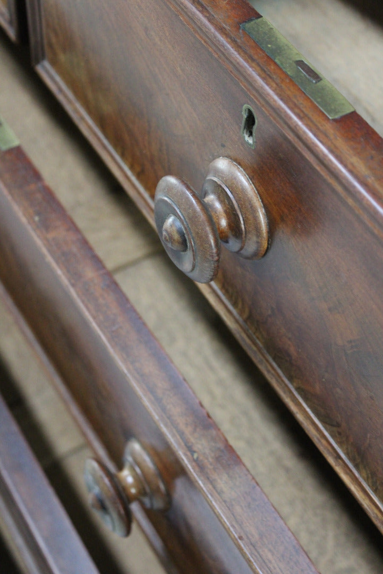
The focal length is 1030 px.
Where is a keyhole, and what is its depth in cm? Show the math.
Position in the image: (248, 126)
Edges: (246, 104), (250, 147)
Size in the image = √((250 - 246)² + (147 - 104)²) = 43 px
Real size ≈ 2.0 cm
Depth = focal length · real size / size in the image = 1030 · 2.0 / 43 = 47.9 cm
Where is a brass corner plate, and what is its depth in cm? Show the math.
Position in the image: (298, 67)
Edges: (247, 20), (344, 115)
Size in the image = √((344 - 247)² + (115 - 20)²) = 136 px
Real size ≈ 5.8 cm
Depth = focal length · real size / size in the image = 1030 · 5.8 / 136 = 43.9 cm
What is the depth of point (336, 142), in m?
0.419
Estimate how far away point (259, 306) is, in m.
0.527
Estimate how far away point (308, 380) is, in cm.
50.7
